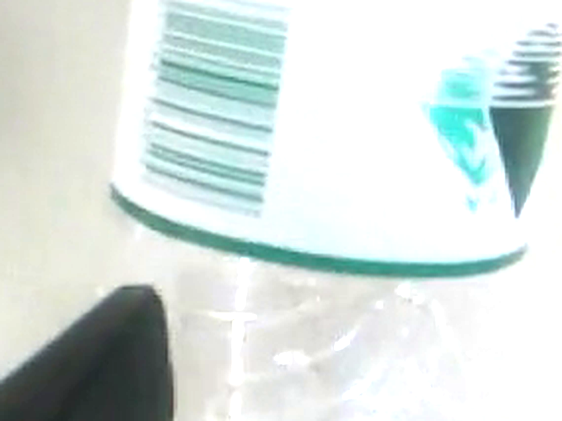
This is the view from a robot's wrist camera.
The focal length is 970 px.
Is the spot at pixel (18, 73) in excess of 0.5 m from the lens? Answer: No
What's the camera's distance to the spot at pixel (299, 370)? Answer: 0.196 m
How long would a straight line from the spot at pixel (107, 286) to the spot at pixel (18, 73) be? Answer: 0.046 m
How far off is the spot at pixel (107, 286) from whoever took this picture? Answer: 0.202 m
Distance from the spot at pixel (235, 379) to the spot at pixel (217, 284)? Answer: 0.019 m
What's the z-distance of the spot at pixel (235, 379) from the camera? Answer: 0.198 m
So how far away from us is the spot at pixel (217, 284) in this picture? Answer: 0.197 m
